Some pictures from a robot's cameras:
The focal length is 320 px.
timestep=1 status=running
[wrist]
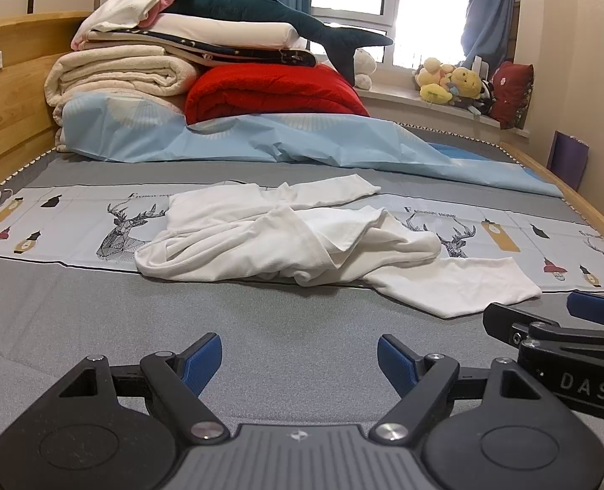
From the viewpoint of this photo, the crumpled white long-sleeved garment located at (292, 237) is 0.42 m away.
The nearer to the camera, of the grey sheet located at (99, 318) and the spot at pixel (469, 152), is the grey sheet located at (99, 318).
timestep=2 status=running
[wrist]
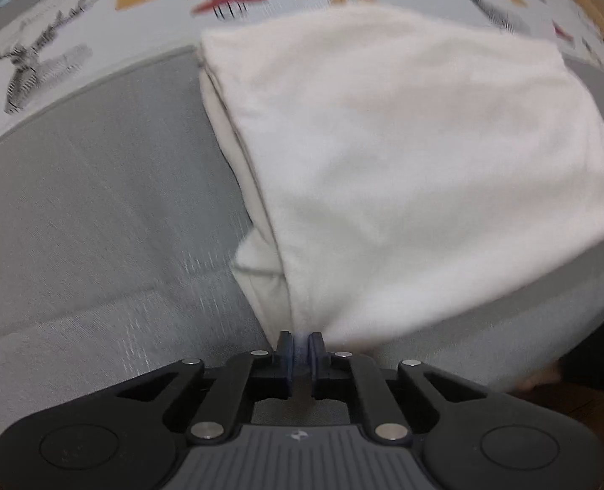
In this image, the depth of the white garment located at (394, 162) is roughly 0.20 m.
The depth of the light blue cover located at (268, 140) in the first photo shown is 0.84 m.
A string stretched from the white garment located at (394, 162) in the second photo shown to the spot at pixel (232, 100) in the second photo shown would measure 0.12 m.
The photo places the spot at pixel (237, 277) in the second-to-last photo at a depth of 0.42 m.
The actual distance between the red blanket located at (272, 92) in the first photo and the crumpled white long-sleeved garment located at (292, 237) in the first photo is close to 0.60 m.
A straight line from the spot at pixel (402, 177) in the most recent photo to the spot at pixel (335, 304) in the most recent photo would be 0.10 m long.
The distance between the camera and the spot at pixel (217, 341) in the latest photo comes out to 0.18 m.
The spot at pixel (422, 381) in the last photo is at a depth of 0.08 m.
